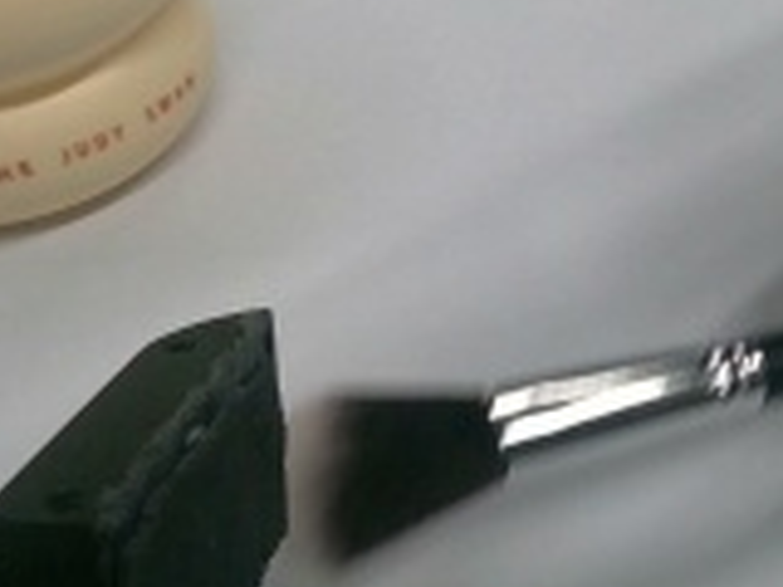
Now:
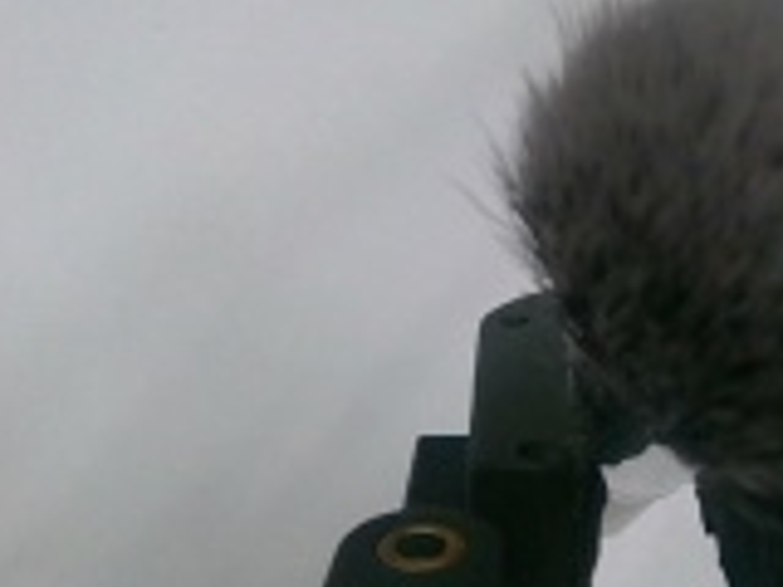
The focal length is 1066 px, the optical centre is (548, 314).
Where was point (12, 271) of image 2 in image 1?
[429, 51]
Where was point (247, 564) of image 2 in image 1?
[580, 263]
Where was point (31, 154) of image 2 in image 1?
out of view
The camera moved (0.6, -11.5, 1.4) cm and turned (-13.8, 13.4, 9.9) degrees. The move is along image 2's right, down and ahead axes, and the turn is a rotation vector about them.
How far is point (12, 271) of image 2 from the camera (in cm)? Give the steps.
Same point in image 1: (429, 51)
Lens distortion: small
Without the rotation = (429, 51) rotated by (13.8, -13.4, -9.9) degrees = (63, -219)
Disparity in y = -219 − 271 = -490 px
Pixels from centre = -219 − 314 = -533 px
Depth = (focal length × move down − pixels from centre × move ahead) ÷ disparity = (1066 × (-11.5) − (-533) × 1.4) ÷ (-490) = (-12259 − (-746.2)) ÷ (-490) = -11512.8 ÷ (-490) = 23.5 cm
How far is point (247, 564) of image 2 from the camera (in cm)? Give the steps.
Same point in image 1: (580, 263)
Lens distortion: small
Without the rotation = (580, 263) rotated by (13.8, -13.4, -9.9) degrees = (290, 11)
Disparity in y = 11 − 564 = -553 px
Pixels from centre = 11 − 314 = -303 px
Depth = (focal length × move down − pixels from centre × move ahead) ÷ disparity = (1066 × (-11.5) − (-303) × 1.4) ÷ (-553) = (-12259 − (-424.2)) ÷ (-553) = -11834.8 ÷ (-553) = 21.4 cm
